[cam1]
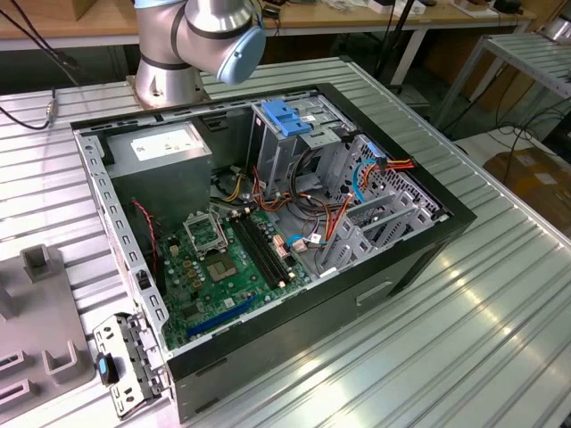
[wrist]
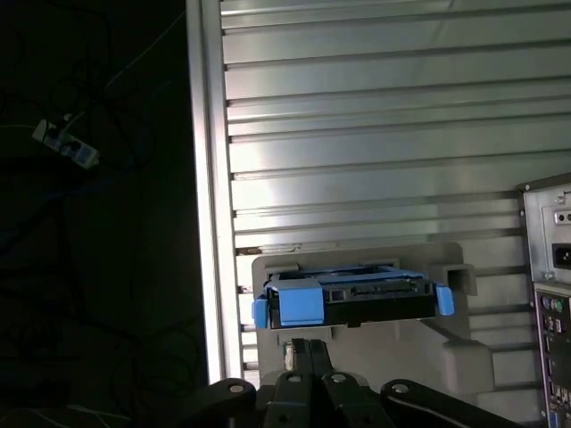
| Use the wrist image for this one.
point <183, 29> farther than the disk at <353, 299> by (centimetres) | 104 |
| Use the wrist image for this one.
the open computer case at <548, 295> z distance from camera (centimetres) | 34 |
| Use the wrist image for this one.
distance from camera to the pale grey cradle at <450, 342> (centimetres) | 23 |
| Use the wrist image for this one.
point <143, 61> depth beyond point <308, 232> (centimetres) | 87 |
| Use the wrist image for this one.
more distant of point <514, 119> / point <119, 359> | point <119, 359> |
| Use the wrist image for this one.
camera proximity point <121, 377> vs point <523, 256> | point <523, 256> |
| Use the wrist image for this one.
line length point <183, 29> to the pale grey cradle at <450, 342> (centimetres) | 136 |
